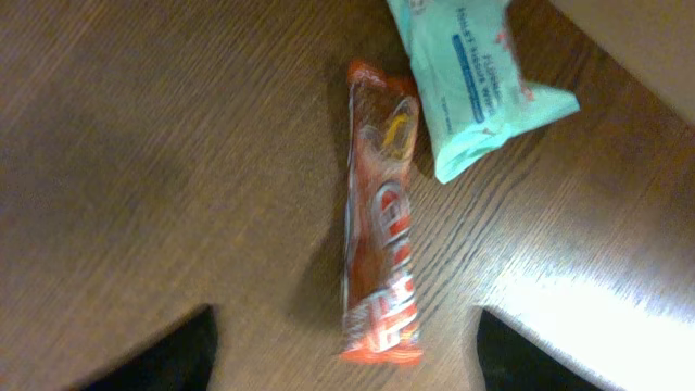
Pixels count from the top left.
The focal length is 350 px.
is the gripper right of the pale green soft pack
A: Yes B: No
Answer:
B: No
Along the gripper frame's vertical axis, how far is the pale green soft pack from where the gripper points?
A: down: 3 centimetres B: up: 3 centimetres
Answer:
B: up: 3 centimetres
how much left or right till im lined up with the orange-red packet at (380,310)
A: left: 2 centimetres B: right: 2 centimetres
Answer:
B: right: 2 centimetres
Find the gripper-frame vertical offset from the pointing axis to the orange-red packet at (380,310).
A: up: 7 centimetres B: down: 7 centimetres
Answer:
B: down: 7 centimetres
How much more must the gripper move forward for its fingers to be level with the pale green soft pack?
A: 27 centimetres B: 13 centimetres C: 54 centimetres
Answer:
B: 13 centimetres
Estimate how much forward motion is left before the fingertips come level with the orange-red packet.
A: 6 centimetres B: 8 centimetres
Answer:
B: 8 centimetres
